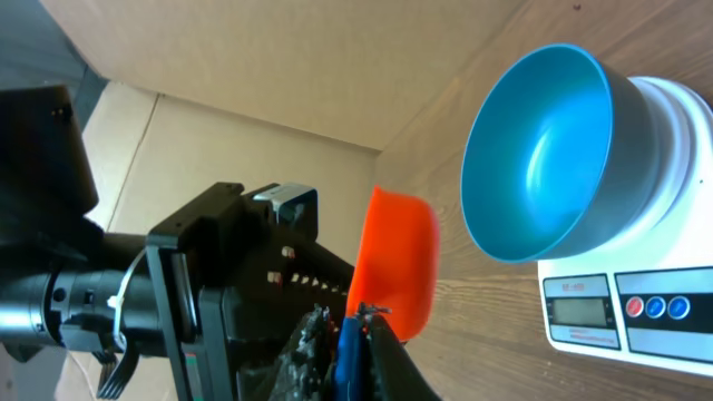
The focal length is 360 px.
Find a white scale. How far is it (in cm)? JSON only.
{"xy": [627, 293], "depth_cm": 26.2}
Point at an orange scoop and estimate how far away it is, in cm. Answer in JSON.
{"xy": [397, 262], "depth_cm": 11.9}
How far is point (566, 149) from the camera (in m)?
0.313
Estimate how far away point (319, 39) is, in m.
0.613
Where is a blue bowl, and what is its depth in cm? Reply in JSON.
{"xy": [560, 160], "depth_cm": 31.7}
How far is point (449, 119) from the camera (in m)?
0.643
